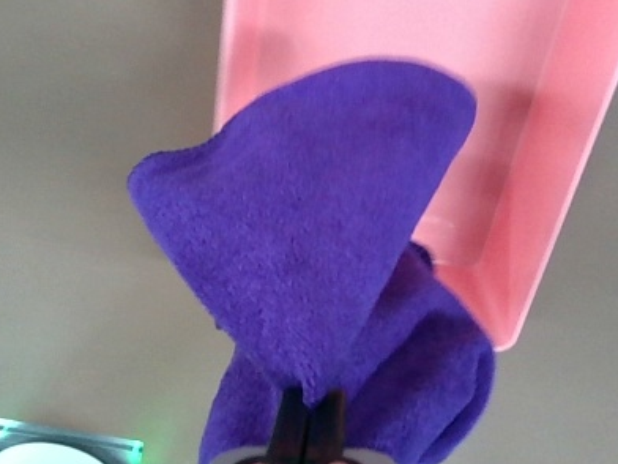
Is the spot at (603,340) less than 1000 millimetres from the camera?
yes
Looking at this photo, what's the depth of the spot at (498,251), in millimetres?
about 510 millimetres
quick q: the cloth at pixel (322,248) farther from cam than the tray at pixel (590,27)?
no
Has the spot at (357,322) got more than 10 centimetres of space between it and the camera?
yes
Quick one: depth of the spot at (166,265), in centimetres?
about 56.3 centimetres
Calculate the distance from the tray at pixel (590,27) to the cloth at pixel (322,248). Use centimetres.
about 32.9 centimetres
